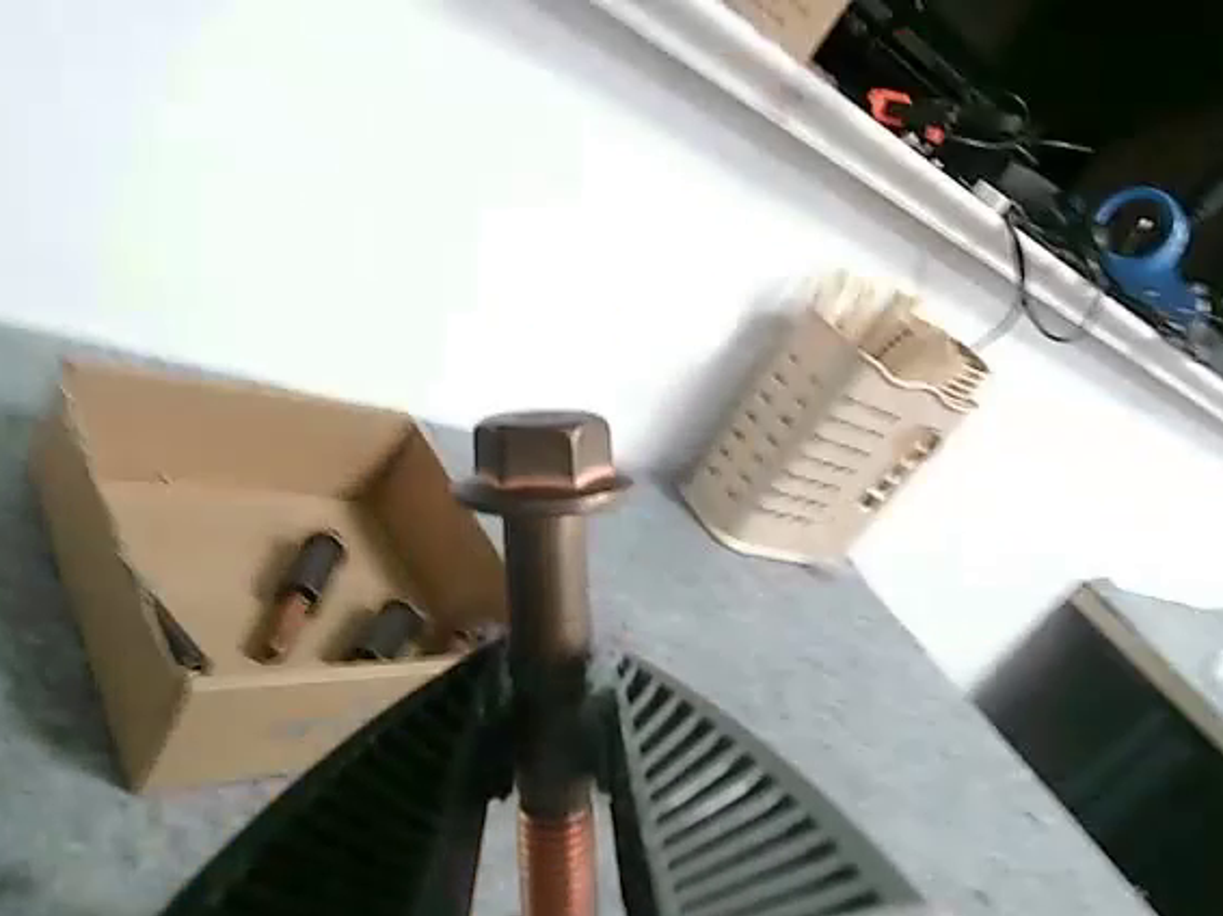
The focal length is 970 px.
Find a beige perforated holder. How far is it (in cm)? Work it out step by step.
Location: (837, 422)
Edges: (735, 550), (922, 320)
Apparent size = sqrt((922 - 735)**2 + (550 - 320)**2) = 296 px
True size ~ 21.0 cm
Depth = focal length * true size / apparent size = 970 * 21.0 / 296 = 68.8 cm
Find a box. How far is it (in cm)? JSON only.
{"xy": [184, 487], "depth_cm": 41.0}
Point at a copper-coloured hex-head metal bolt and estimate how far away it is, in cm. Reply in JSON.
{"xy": [545, 465], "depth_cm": 10.8}
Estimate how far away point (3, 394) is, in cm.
39.8
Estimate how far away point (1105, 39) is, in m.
0.865
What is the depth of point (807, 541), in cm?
74.6
